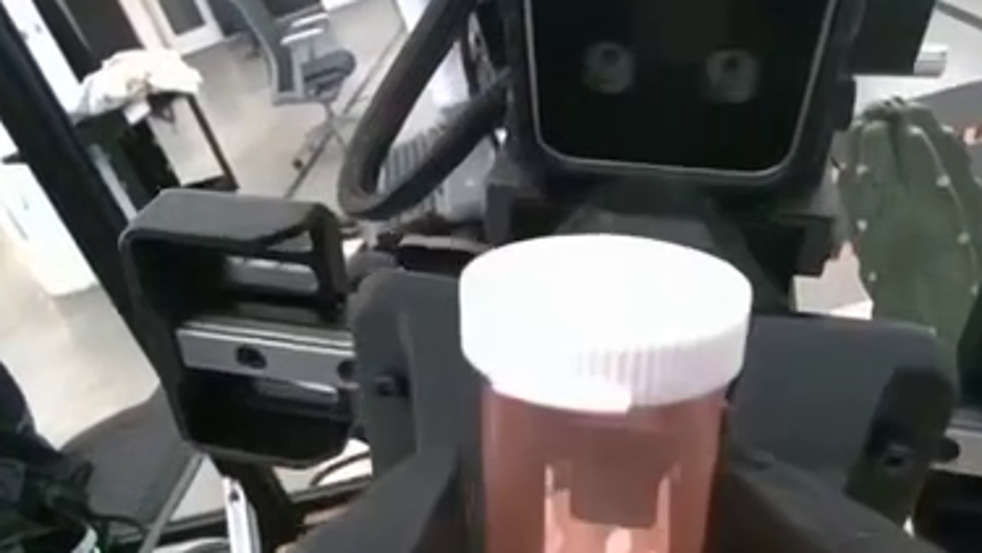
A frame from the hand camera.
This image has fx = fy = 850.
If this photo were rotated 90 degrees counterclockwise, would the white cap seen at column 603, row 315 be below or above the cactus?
Below
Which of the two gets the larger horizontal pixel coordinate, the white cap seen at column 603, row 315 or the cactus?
The cactus
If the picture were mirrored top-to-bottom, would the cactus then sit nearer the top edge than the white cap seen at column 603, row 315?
No
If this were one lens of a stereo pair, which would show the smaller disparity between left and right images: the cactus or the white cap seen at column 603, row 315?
The cactus
